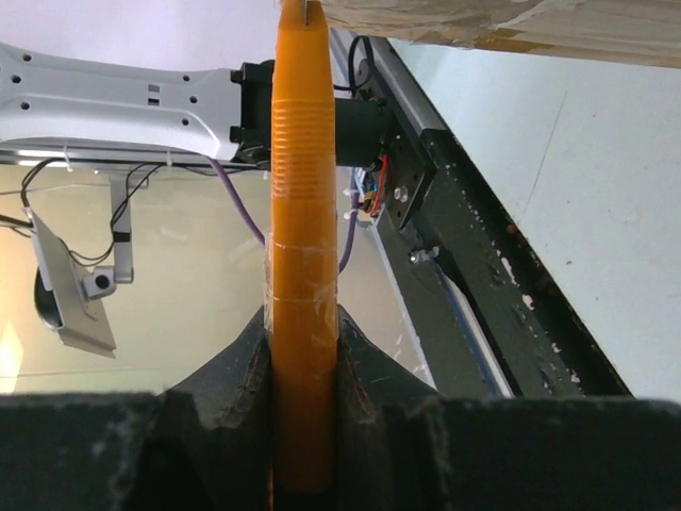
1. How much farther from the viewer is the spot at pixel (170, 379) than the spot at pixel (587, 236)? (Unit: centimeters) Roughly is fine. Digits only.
136
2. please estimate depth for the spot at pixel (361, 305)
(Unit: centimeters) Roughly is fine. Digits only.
50
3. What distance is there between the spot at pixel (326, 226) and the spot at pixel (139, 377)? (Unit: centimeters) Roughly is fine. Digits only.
168
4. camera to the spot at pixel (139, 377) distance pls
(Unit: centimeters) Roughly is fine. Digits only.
155
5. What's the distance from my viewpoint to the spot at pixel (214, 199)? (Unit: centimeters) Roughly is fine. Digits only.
135
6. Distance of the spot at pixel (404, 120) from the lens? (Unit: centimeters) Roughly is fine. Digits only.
40
